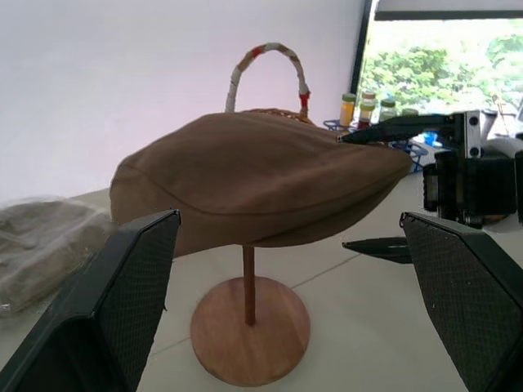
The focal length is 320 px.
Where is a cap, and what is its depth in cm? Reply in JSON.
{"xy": [253, 180], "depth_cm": 20.4}
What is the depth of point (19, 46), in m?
0.530
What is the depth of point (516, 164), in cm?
18.5
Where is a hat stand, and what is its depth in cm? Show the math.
Pixel: (250, 327)
Endpoints: (204, 297), (296, 365)
Size in pixels = sqrt((296 - 204)^2 + (365 - 297)^2) = 114 px
True size ≈ 13.5 cm
Depth = focal length * true size / size in pixels = 320 * 13.5 / 114 = 37.9 cm
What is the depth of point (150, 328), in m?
0.079
